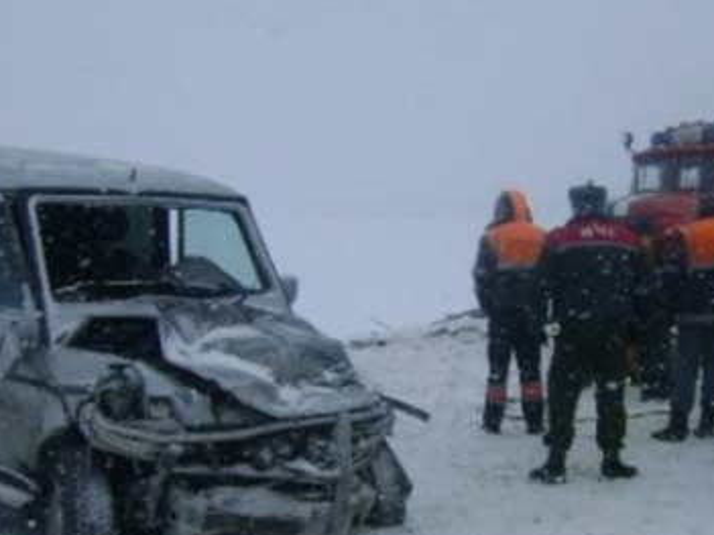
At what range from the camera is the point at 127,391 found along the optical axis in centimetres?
626

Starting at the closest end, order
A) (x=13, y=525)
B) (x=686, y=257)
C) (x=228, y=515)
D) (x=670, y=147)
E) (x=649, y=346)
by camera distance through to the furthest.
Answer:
(x=228, y=515)
(x=13, y=525)
(x=686, y=257)
(x=649, y=346)
(x=670, y=147)

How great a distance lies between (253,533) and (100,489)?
0.75 m

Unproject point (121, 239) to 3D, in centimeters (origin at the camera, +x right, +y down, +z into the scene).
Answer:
(-130, -16, 755)

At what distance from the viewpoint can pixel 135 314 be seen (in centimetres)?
693

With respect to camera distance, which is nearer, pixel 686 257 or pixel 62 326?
pixel 62 326

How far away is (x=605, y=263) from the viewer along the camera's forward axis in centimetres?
807

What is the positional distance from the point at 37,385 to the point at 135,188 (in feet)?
4.45

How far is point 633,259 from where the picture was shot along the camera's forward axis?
830cm

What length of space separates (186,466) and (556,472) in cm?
292

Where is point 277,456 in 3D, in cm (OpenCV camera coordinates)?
(-38, 90, 642)

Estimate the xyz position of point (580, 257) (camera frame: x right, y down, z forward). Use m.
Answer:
(1.35, -0.06, 8.11)

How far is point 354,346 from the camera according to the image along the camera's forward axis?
51.3 ft

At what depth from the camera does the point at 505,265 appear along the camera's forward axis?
376 inches

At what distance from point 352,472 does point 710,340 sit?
374 centimetres

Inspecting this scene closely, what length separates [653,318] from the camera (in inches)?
409

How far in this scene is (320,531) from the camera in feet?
21.1

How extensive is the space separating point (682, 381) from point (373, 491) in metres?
3.31

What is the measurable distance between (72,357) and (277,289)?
1.70 meters

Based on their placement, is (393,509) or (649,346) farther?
(649,346)

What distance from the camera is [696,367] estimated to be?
368 inches

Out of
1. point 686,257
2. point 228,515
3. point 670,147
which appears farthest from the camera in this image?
point 670,147
